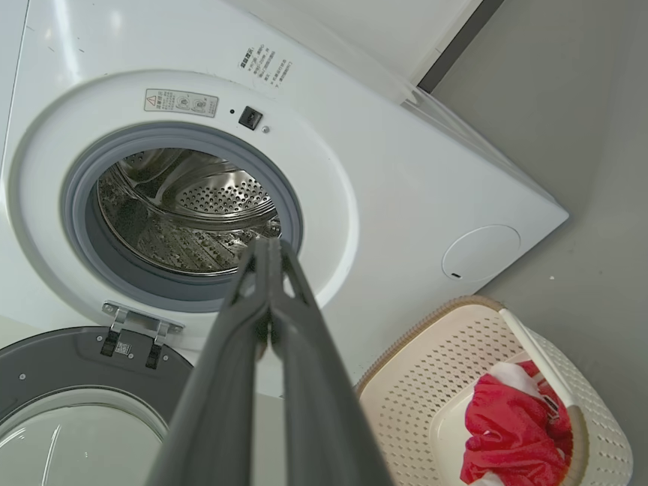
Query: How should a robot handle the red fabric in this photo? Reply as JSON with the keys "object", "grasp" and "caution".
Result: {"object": "red fabric", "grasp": "pinch a raised fold from above and lift slowly", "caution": "avoid catching the rim or handle of the container it lies in"}
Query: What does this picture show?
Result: A gripper reaches toward a white front-loading washing machine with its round door open, beside a cream basket holding red and white fabric.
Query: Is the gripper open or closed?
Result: The gripper looks closed, with its fingers drawn together at the tips.
Query: Give me the depth of point [392, 352]. (Unit: cm)
Result: It's roughly 57.6cm from the lens.
